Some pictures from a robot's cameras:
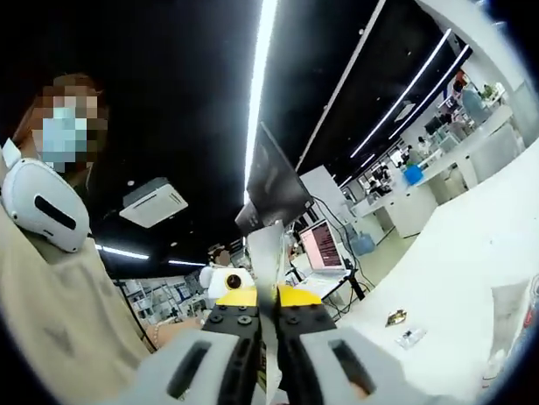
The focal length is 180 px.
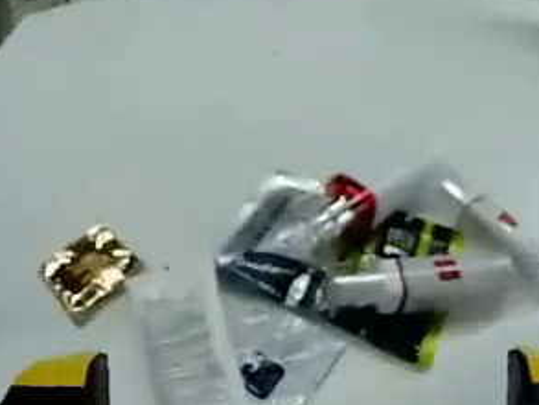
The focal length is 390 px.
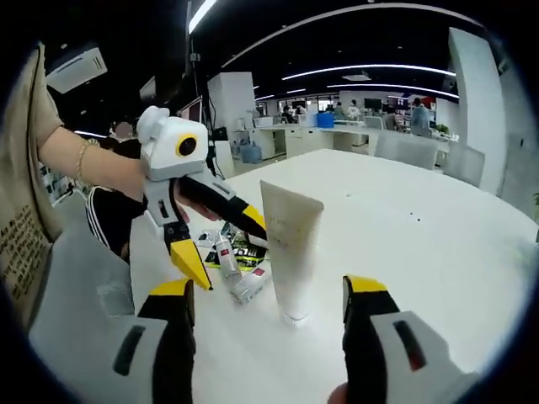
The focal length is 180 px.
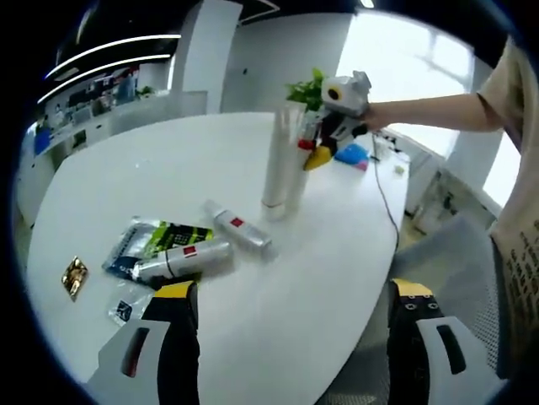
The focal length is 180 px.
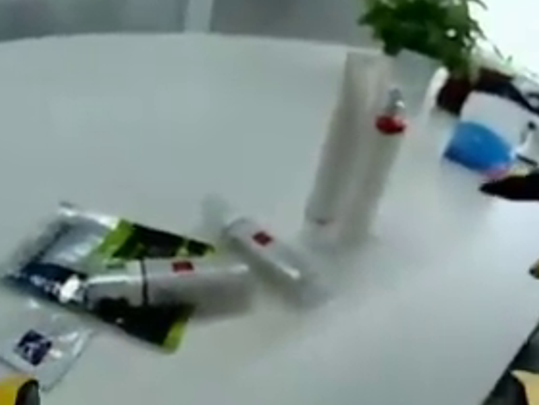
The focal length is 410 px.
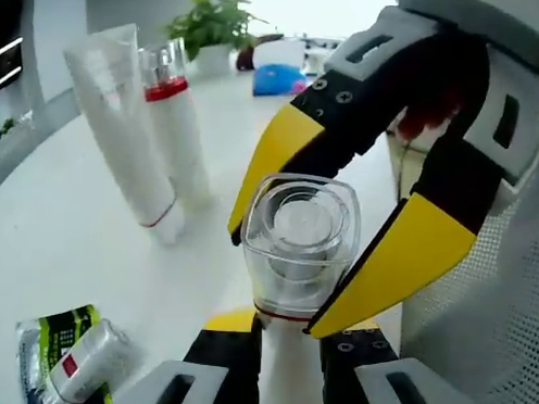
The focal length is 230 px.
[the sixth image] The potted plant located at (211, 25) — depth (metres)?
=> The depth at the potted plant located at (211, 25) is 0.60 m.
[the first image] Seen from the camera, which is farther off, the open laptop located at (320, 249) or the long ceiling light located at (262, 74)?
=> Between the long ceiling light located at (262, 74) and the open laptop located at (320, 249), the one that lies farther from the camera is the long ceiling light.
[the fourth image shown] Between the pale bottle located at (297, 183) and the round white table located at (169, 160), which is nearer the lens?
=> Comparing how far the round white table located at (169, 160) and the pale bottle located at (297, 183) are from the camera, the nearer is the pale bottle.
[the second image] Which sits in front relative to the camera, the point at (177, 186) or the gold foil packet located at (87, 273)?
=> For the point at (177, 186) versus the gold foil packet located at (87, 273), closer to the camera is the gold foil packet located at (87, 273).
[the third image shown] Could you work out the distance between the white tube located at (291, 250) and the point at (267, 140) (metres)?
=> Going straight from the white tube located at (291, 250) to the point at (267, 140) covers 3.87 m.
